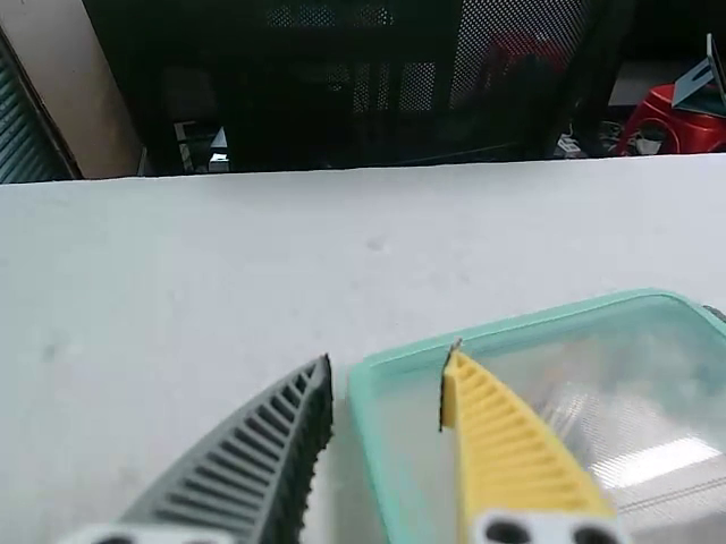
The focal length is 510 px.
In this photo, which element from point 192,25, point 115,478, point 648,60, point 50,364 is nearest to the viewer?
point 115,478

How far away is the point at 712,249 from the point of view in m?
0.403

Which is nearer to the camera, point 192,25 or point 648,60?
point 192,25

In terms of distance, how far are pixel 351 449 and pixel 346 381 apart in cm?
4.3

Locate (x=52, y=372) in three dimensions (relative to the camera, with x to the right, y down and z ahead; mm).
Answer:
(-181, 58, 300)

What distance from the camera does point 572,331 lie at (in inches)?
11.93

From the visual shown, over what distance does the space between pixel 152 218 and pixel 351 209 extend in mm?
163

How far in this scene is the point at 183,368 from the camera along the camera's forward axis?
30.3 cm

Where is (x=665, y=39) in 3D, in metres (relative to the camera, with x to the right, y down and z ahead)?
(1.110, -0.859, 1.883)

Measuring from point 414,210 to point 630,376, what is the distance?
0.708 ft

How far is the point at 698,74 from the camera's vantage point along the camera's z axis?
148.0 centimetres

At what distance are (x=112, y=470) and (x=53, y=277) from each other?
0.173 m

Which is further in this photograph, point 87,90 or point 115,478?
point 87,90

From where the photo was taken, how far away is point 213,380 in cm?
29.7

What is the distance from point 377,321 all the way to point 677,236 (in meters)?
0.265

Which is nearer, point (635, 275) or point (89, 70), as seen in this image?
point (635, 275)

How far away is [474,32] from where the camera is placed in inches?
21.53

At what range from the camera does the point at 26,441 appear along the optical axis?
26.5cm

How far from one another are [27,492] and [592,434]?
284 mm

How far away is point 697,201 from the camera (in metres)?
0.460

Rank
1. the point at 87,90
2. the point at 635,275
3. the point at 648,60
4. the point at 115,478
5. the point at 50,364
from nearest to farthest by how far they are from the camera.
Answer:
the point at 115,478 → the point at 50,364 → the point at 635,275 → the point at 87,90 → the point at 648,60

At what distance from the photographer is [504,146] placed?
689 mm

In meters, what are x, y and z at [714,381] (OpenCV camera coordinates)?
(0.187, 0.058, 0.273)
